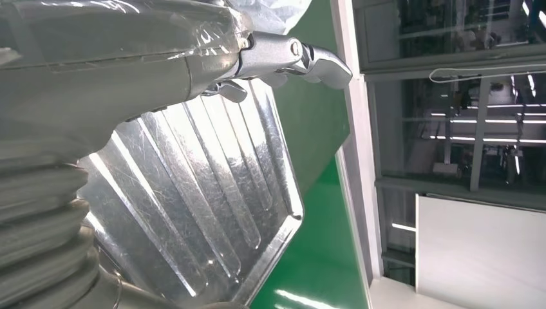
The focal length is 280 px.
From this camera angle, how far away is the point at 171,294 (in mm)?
254

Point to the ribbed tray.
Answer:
(212, 192)

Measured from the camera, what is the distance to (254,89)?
318 mm
